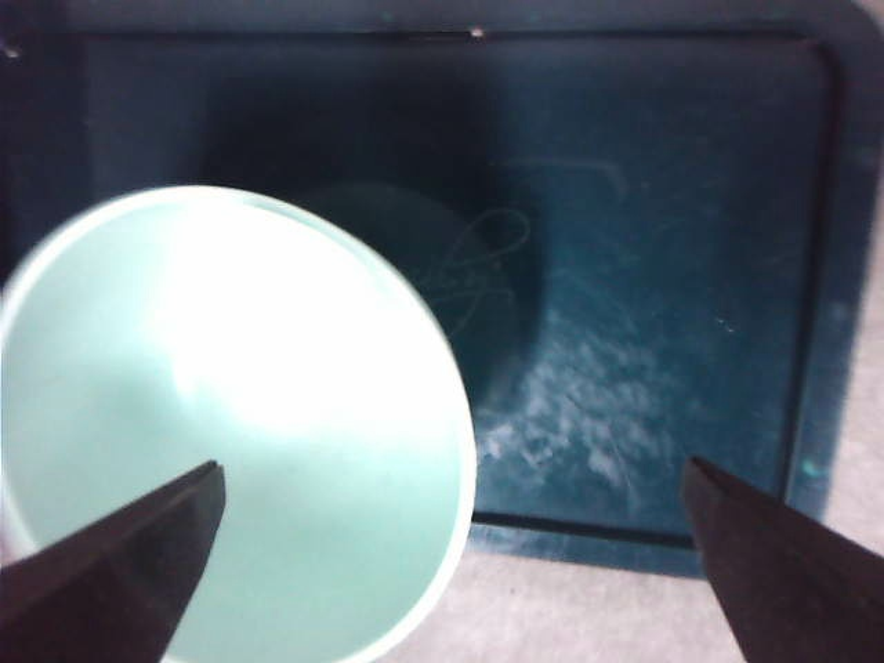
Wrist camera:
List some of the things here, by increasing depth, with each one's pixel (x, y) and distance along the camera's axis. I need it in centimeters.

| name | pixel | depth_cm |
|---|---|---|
| dark blue plastic tray | [636, 234] | 17.3 |
| light green plate | [154, 336] | 17.5 |

